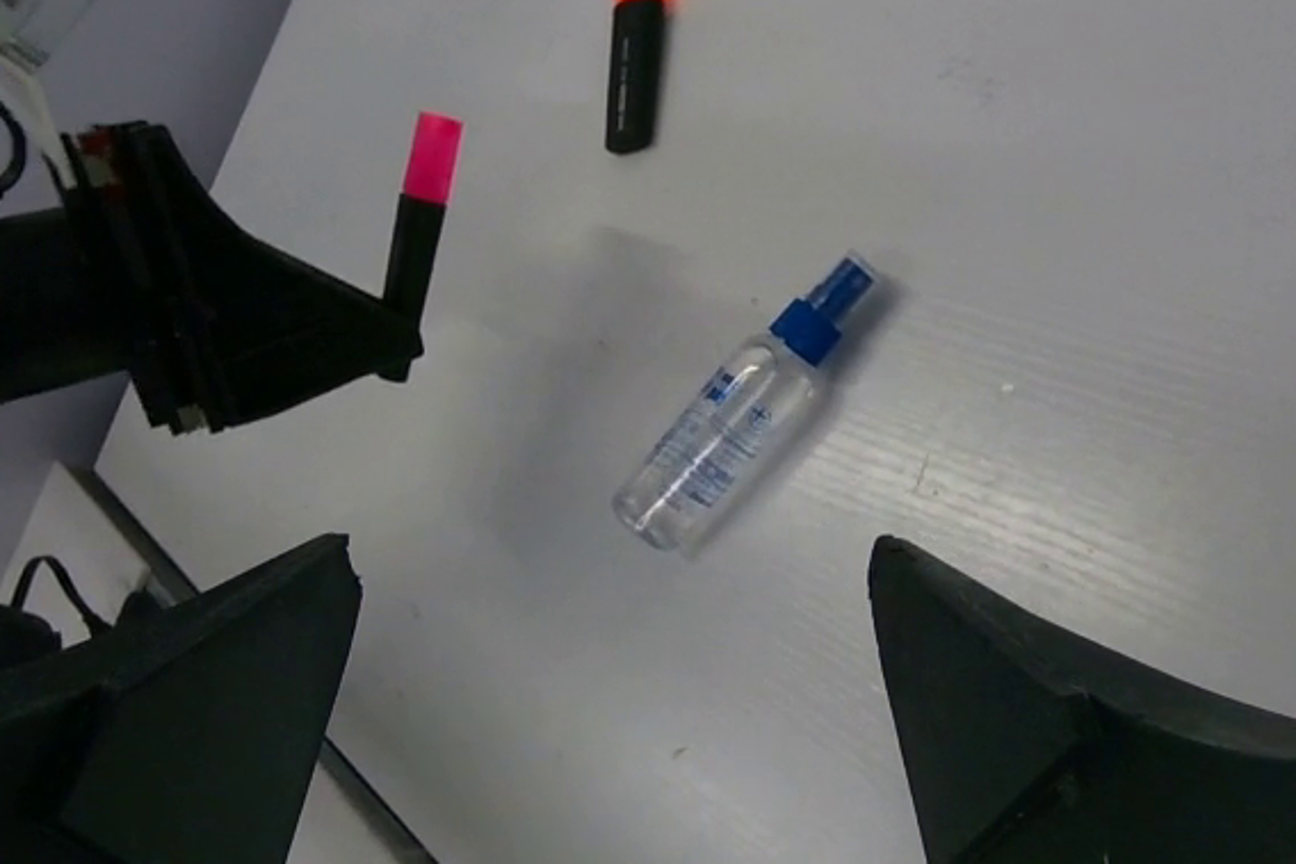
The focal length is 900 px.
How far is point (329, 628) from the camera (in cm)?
13.8
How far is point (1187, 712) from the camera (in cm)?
7.7
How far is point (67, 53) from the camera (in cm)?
61.6
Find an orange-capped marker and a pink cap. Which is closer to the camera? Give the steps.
Orange-capped marker: pixel (635, 42), depth ≈ 41.4 cm
Pink cap: pixel (423, 194), depth ≈ 33.5 cm
Depths: 33.5 < 41.4
Closer to the camera: pink cap
